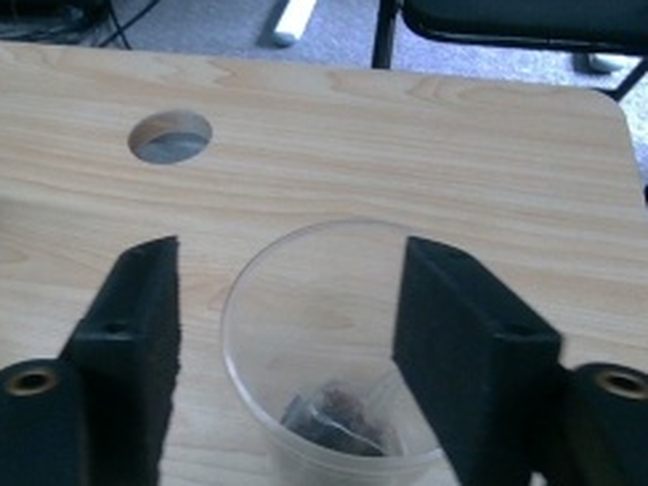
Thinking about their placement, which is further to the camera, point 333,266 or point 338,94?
point 338,94

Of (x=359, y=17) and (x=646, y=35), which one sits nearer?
(x=646, y=35)

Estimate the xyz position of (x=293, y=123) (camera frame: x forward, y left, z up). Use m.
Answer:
(0.344, 0.019, 0.070)

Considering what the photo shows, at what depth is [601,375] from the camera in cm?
7.3

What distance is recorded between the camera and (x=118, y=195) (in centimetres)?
30.1

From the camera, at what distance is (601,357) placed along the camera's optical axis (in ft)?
0.82

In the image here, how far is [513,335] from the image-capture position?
0.07m

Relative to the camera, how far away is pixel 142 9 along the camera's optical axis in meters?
1.64

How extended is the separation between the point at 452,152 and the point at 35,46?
30.2 cm

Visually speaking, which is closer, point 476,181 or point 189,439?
point 189,439

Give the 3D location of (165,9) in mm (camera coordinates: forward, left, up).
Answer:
(1640, 460, 679)

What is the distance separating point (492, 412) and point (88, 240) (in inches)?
9.75

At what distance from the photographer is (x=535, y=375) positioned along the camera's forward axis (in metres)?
0.08

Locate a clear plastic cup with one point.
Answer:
[327,370]

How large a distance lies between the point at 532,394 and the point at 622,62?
4.899 ft

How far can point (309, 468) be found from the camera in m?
0.12

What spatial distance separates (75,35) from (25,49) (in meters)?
1.29

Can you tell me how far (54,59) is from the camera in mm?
388
